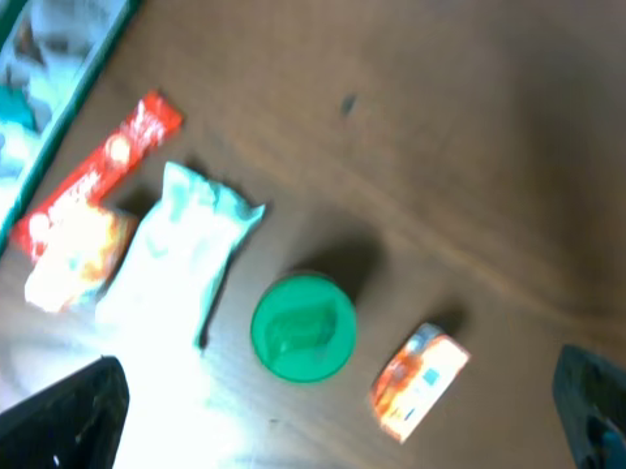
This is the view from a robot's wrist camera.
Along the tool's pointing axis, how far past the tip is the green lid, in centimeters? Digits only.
14.1

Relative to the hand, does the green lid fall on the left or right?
left

